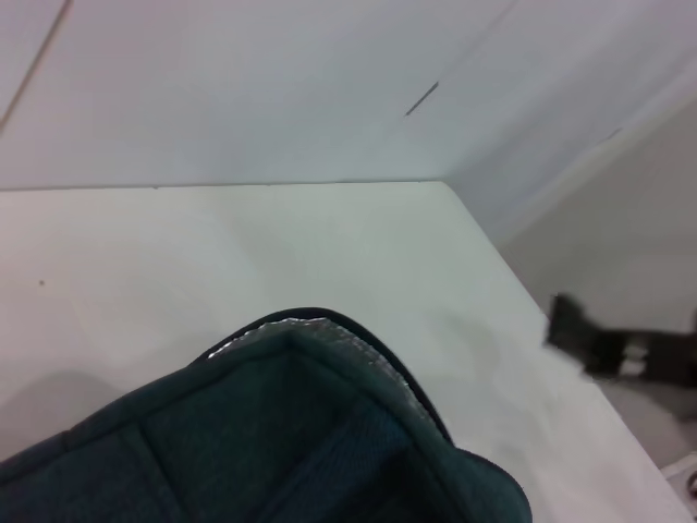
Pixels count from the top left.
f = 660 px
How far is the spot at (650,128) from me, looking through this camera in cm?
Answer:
130.1
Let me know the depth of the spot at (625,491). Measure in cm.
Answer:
72.6
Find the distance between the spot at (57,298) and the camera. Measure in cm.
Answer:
39.1
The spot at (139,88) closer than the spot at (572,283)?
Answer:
Yes
